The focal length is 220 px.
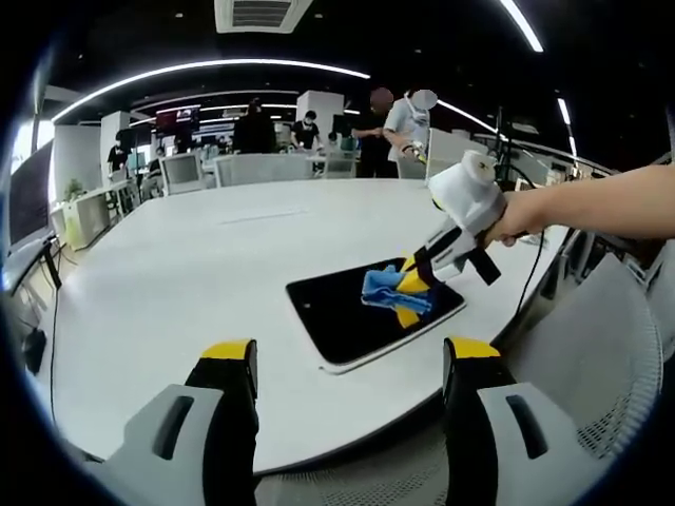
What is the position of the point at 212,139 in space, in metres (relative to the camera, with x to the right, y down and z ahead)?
(-3.465, -2.747, 4.490)

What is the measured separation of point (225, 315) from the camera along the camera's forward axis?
0.247 m

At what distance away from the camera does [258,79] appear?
4.071m

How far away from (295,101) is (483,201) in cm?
654.1

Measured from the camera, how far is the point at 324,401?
16.5 cm

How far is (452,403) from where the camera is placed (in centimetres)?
7.4

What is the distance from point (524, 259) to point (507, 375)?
1.817 feet

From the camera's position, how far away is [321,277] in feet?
1.129

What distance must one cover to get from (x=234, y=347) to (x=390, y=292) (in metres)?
0.239

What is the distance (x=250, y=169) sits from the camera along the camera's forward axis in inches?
44.65

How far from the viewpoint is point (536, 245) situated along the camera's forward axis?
0.559 metres

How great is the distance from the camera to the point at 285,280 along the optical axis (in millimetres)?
332

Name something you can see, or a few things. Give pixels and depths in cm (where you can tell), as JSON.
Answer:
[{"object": "mirror", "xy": [349, 310]}, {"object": "cloth", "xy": [393, 292], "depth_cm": 30.0}]

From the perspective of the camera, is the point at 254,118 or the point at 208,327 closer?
the point at 208,327

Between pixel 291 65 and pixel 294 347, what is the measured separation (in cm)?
562.9

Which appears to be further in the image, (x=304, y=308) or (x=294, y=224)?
(x=294, y=224)

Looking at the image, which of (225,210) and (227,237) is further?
(225,210)

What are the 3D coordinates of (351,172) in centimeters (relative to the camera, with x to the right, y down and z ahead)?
(5.9, -106.9, 309.4)
